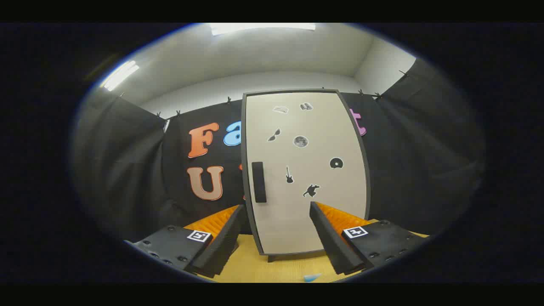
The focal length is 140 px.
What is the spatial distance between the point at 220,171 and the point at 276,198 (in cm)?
57.4

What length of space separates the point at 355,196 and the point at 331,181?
0.12 meters

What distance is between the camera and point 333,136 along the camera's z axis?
45.1 cm

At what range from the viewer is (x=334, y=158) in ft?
1.43

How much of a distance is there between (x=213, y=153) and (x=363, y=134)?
115.4cm

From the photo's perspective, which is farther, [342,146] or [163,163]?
[163,163]

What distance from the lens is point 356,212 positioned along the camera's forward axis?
40.7cm

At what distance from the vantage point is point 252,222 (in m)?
0.43

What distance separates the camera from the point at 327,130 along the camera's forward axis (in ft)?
1.50

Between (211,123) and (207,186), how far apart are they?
1.815ft

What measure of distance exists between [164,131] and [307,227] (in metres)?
1.38

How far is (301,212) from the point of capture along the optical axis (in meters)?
0.42

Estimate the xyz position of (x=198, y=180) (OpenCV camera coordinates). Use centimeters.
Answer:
(-55.3, 18.3, 87.8)

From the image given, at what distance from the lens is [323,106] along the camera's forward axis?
18.71 inches

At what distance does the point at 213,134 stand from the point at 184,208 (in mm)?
725

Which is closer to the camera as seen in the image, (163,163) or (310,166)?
(310,166)

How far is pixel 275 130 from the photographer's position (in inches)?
18.06

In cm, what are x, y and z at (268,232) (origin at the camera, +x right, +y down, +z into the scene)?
(-2.4, 29.8, 42.7)

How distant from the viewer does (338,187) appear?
0.42 metres

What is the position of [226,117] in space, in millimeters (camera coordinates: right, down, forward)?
(-385, -369, 1001)

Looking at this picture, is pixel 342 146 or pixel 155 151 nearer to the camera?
pixel 342 146
